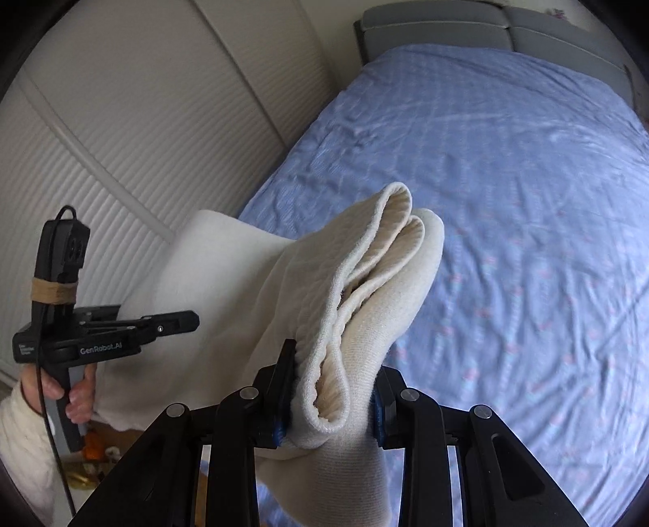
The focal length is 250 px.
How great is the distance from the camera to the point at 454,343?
12.05 inches

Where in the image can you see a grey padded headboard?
[486, 28]

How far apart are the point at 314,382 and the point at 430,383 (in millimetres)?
289

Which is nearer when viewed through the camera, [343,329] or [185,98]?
[343,329]

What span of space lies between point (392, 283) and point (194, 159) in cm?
105.1

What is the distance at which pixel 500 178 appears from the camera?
1.308ft

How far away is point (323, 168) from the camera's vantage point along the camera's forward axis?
61.7cm

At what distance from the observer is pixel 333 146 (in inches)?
25.91

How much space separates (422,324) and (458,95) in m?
0.808

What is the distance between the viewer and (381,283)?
10.0cm

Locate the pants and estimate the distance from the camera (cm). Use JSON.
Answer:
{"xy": [365, 276], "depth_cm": 10.2}

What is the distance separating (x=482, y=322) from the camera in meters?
0.306

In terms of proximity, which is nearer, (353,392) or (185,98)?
(353,392)

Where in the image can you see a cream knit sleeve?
[20, 437]

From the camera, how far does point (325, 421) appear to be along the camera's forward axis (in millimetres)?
63

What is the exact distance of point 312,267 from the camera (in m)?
0.113

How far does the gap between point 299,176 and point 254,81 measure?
0.816 m

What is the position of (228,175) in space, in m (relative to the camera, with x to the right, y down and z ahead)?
(-0.460, -0.461, 1.005)

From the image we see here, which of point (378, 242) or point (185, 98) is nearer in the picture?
point (378, 242)

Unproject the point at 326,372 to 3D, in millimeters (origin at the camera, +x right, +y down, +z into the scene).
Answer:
(-1, 31, 76)
